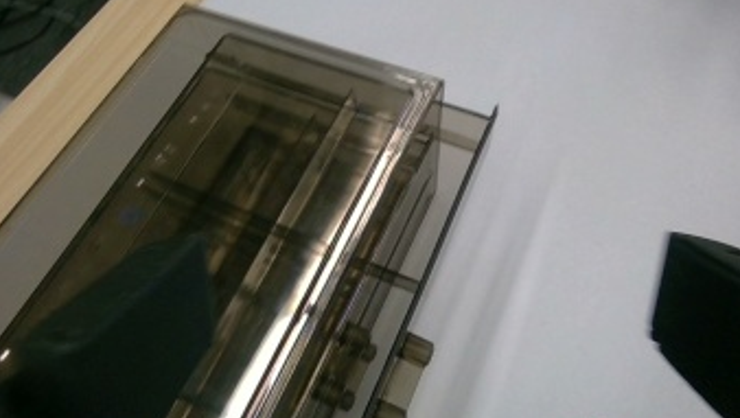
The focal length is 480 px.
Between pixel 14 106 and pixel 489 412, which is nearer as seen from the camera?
pixel 489 412

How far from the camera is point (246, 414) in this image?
0.505 ft

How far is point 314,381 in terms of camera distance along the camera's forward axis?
18.7 cm

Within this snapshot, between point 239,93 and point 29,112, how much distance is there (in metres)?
0.233

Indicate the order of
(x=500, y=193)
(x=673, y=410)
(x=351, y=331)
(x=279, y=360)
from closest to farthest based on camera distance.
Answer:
(x=279, y=360) → (x=351, y=331) → (x=673, y=410) → (x=500, y=193)

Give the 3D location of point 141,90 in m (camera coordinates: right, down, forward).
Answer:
(-0.101, -0.052, 0.215)

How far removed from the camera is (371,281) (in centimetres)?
21.7

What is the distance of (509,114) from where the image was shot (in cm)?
31.3

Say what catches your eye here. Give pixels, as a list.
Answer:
- smoky drawer box (255, 230)

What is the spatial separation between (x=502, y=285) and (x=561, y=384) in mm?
59

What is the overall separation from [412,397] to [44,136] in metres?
0.316

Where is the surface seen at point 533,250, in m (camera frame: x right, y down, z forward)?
(0.096, 0.024, 0.274)

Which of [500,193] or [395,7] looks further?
[395,7]

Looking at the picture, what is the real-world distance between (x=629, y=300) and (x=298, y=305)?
7.56 inches

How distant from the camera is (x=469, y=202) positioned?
0.290 metres

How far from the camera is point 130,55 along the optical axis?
383 millimetres

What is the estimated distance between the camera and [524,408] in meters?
0.239

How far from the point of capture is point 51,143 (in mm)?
350
